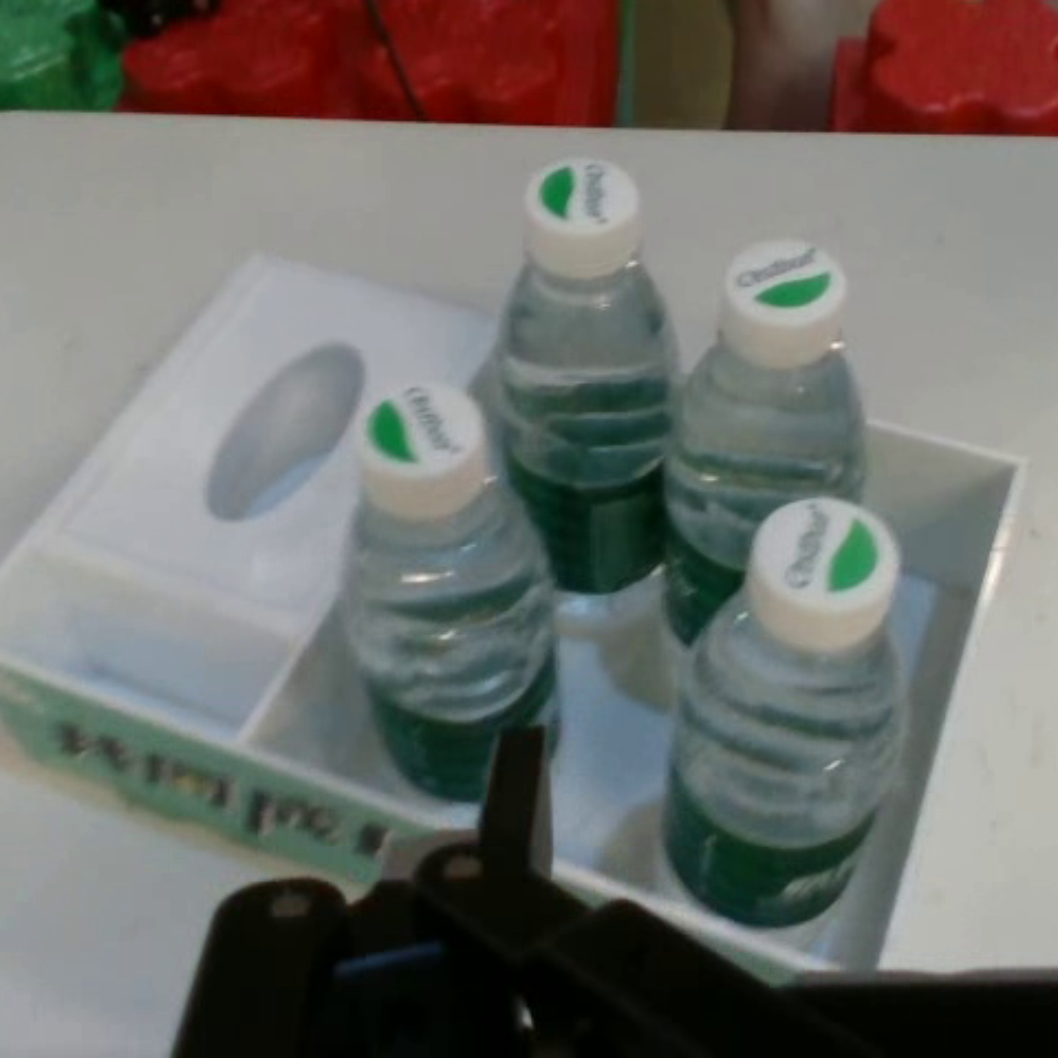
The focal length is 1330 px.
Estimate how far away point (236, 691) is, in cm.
46.0
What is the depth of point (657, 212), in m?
0.65
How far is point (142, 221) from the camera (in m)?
0.66
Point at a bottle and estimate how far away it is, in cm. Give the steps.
Position in the image: (792, 706)
Edges: (678, 696), (903, 728)
Span in pixels = √((903 - 678)² + (728 - 696)²) = 227 px
Physical span ≈ 5.7 cm
Distance = focal length · physical span / span in pixels = 1330 · 5.7 / 227 = 33.4 cm
